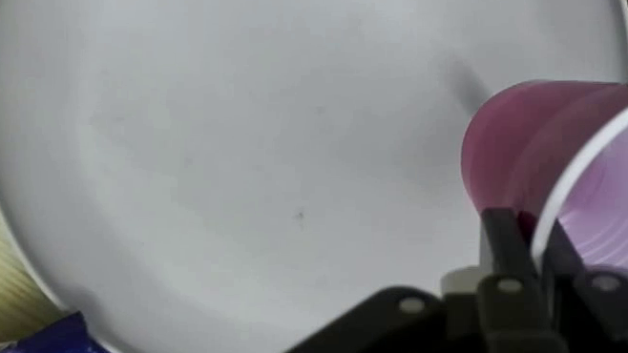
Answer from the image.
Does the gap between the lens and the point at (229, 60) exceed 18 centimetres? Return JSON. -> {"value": true}
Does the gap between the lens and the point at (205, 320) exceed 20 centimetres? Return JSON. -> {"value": true}
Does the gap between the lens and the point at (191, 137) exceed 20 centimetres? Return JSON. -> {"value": true}
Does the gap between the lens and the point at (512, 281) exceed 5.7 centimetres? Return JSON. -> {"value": true}
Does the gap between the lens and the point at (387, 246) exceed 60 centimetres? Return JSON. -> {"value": false}
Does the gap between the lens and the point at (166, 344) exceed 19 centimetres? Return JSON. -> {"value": true}
